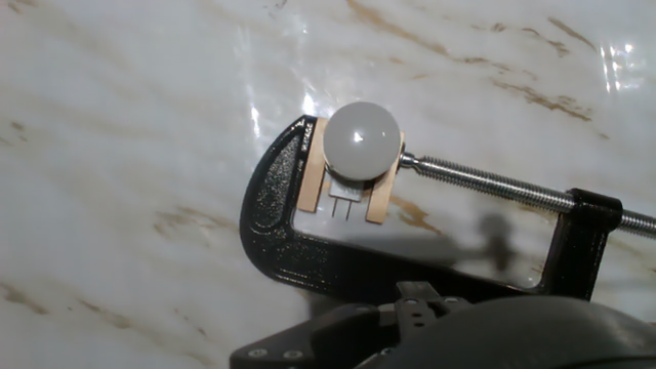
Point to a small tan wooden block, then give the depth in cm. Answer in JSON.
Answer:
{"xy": [381, 200], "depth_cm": 37.3}

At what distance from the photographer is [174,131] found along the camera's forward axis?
1.273 ft

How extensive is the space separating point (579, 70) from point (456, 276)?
20.2 cm

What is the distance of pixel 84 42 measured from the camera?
38.6 cm

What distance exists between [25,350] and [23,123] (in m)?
0.19

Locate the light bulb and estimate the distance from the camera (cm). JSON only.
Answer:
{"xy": [361, 140], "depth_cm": 27.9}

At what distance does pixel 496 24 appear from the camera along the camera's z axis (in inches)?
15.40

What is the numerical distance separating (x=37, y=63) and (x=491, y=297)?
0.42m

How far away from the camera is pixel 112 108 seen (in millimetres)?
387

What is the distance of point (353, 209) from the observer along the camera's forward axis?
1.285ft

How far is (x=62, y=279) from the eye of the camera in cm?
38.9

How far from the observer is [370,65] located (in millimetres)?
390

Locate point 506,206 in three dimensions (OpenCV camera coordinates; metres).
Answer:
(0.147, 0.017, 0.395)

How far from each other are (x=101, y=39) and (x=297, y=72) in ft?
0.54

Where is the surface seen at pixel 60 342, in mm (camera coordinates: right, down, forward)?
(-230, 131, 390)

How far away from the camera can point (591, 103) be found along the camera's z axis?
1.293 feet

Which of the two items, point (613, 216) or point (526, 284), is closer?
point (613, 216)
